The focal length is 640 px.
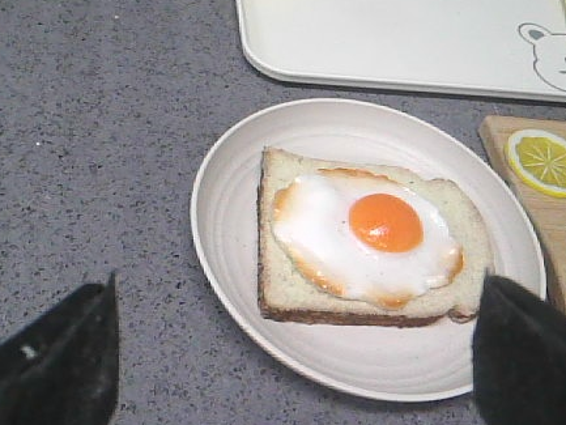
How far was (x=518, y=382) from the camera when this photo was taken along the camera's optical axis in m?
0.09

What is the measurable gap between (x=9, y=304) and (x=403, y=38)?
35.6 centimetres

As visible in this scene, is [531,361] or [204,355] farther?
[204,355]

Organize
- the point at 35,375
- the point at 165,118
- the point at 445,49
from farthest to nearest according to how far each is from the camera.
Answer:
the point at 445,49 → the point at 165,118 → the point at 35,375

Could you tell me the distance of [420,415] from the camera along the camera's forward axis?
319 mm

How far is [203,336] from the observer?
31.9 centimetres

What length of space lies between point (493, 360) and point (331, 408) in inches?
8.75

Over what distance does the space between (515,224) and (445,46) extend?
201mm

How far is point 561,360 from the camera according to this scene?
84 millimetres

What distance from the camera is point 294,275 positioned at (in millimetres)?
329

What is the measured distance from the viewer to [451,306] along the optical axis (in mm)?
340

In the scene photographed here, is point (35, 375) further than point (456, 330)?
No

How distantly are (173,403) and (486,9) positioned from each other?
17.66 inches

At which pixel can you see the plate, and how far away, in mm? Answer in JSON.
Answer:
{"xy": [229, 266], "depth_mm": 338}

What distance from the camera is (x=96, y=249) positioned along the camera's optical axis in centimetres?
33.6

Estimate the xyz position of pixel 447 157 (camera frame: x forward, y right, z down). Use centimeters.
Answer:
(40.5, 10.5, -3.5)

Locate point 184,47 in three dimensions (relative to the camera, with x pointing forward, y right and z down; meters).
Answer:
(0.451, -0.070, -0.117)

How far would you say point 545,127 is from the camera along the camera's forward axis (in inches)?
17.98
